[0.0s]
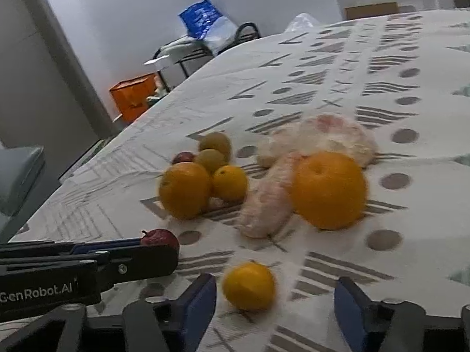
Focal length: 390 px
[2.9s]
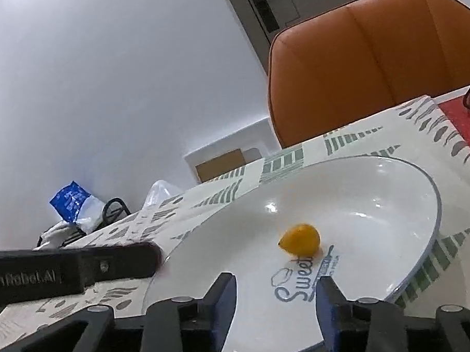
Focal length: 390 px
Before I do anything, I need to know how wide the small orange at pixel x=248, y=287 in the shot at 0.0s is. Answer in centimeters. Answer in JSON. {"value_cm": 2.6}
